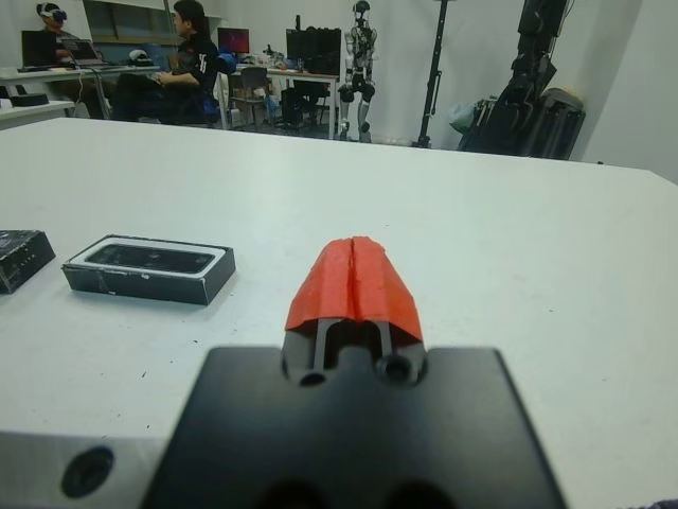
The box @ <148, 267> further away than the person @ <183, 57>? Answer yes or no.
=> No.
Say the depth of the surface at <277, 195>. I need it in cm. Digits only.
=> 39.5
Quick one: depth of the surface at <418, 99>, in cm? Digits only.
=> 274.0
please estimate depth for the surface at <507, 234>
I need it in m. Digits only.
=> 0.341
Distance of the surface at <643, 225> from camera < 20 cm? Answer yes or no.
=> No.
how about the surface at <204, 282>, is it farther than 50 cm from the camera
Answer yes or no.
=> No.
